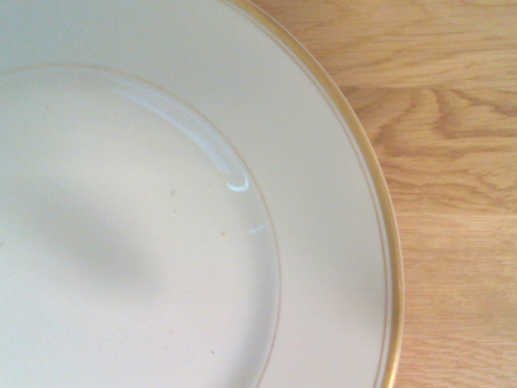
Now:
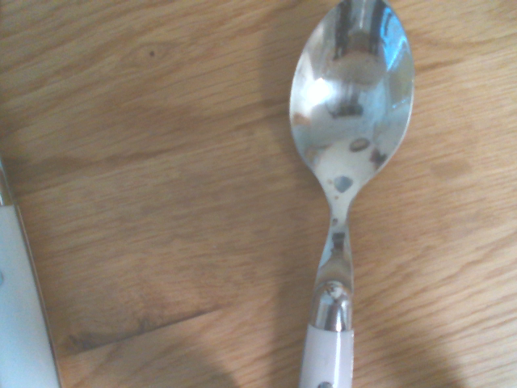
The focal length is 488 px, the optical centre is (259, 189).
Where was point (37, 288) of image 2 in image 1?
out of view
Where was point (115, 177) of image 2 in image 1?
out of view
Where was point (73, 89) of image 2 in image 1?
out of view
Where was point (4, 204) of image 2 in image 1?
out of view
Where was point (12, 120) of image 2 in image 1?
out of view
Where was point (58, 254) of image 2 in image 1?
out of view
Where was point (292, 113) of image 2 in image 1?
out of view
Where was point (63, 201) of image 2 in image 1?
out of view
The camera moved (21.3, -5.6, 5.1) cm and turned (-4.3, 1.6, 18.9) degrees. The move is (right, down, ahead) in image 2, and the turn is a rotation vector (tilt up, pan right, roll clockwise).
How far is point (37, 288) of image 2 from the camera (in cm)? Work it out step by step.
Match in image 1: out of view, so can't triangulate
Depth by eye: about 14.7 cm
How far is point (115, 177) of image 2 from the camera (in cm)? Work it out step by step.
Match in image 1: out of view, so can't triangulate
Depth by eye: about 15.4 cm
